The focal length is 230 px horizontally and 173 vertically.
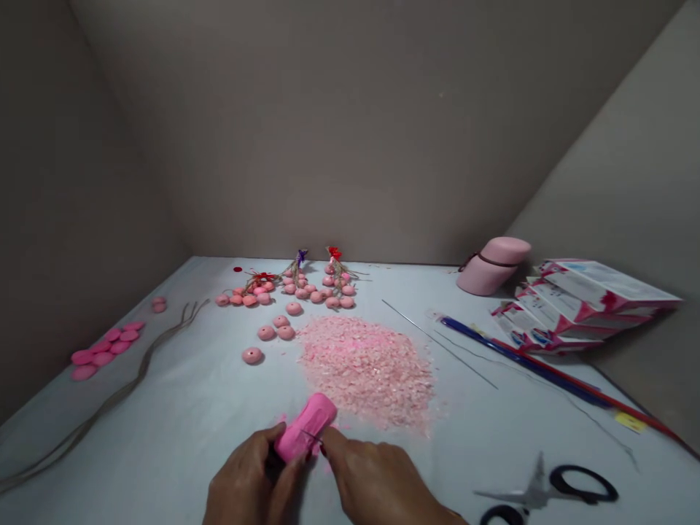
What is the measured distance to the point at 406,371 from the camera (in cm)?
34.6

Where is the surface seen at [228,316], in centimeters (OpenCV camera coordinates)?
(-23.5, 14.0, 40.0)

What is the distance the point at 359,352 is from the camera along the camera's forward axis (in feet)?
1.127

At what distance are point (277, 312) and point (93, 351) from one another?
0.298m

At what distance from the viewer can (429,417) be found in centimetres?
30.7

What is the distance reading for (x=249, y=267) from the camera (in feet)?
1.817

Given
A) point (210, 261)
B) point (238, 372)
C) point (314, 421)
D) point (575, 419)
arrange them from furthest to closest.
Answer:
point (210, 261) → point (575, 419) → point (238, 372) → point (314, 421)

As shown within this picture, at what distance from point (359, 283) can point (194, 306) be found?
1.187 feet

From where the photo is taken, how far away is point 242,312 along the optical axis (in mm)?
414

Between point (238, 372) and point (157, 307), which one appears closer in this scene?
point (238, 372)

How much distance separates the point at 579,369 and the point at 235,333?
1.829ft

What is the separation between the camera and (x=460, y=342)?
432 mm

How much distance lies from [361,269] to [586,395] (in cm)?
43.3

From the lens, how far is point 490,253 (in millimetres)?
512

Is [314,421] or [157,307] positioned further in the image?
[157,307]

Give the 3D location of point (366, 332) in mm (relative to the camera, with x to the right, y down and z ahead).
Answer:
(25, 159, 398)

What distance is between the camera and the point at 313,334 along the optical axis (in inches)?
15.17

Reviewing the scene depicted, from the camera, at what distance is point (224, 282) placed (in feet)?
1.584

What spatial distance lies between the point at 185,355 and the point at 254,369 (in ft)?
0.384

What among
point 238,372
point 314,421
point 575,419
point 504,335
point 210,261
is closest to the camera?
point 314,421

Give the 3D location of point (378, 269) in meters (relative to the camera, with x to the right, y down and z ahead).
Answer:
(0.066, 0.026, 0.618)

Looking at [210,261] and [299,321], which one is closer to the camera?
[299,321]

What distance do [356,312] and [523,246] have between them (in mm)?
358
